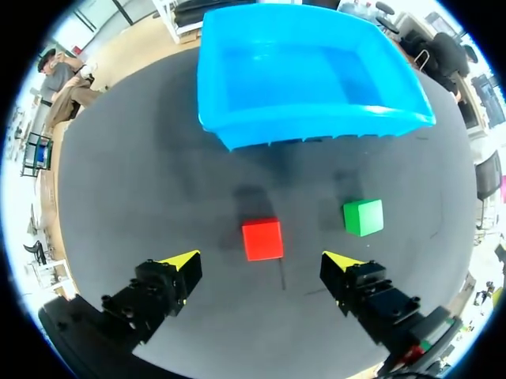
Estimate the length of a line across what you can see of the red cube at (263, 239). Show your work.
True span ≈ 2.9 cm
Endpoints: (244, 242), (281, 237)
Apparent span = sqrt((281 - 244)^2 + (242 - 237)^2) = 37 px
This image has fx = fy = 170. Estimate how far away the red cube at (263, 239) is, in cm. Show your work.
Distance from the camera = focal length * true span / apparent span = 170 * 2.9 / 37 = 13.3 cm
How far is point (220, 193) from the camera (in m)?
0.15
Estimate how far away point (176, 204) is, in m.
0.15
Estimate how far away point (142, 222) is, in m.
0.15
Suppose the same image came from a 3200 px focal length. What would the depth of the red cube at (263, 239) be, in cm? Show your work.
Distance from the camera = focal length * true span / apparent span = 3200 * 2.9 / 37 = 250.8 cm
